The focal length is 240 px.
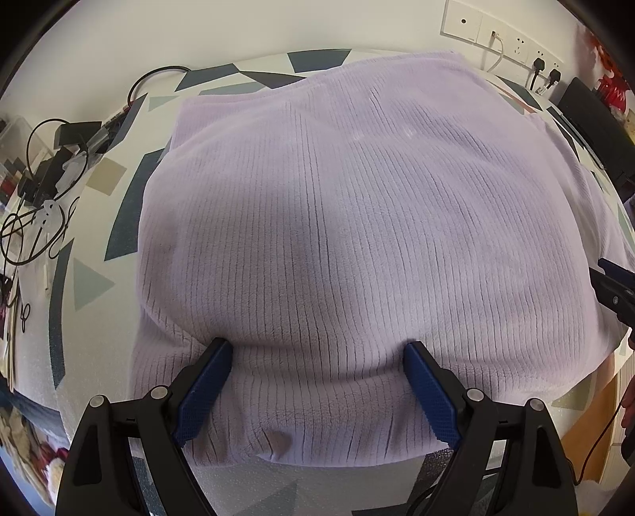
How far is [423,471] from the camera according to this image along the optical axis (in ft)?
0.308

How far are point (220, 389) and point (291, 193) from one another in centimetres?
10.2

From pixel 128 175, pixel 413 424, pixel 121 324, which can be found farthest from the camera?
pixel 128 175

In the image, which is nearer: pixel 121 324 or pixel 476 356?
pixel 476 356

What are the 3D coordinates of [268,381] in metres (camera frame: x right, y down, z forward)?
(-0.022, 0.049, 0.103)

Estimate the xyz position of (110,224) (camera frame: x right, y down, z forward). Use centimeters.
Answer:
(-18.7, -4.5, 16.0)

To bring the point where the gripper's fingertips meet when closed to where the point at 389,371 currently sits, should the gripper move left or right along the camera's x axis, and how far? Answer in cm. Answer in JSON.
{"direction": "right", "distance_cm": 3.4}

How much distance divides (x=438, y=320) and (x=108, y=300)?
220 millimetres

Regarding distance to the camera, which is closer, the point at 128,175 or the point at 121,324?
the point at 121,324

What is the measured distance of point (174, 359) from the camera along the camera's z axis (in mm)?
101

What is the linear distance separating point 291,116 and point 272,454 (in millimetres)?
211

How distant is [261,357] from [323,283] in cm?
4.5

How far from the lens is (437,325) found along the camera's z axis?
0.103 meters

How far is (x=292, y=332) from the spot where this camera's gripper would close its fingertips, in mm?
29

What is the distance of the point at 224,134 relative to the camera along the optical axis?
0.152m

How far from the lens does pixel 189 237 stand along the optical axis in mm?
120

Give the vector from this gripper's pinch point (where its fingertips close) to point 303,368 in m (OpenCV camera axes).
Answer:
(-0.005, 0.008, -0.026)

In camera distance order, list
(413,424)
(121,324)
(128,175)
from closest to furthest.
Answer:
(413,424), (121,324), (128,175)

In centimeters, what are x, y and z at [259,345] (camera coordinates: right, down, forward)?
(-2.6, 3.3, 10.7)

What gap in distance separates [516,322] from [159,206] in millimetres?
214

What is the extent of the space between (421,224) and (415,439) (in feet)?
0.343

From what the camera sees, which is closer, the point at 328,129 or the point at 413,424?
the point at 413,424

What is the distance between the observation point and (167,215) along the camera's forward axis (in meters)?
0.125

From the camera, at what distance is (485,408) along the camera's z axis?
2.18 inches

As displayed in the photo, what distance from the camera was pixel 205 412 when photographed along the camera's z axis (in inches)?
3.03

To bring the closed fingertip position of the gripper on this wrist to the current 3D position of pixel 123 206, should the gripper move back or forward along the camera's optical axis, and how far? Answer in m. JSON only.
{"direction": "forward", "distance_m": 0.037}

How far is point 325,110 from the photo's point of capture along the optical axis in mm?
155
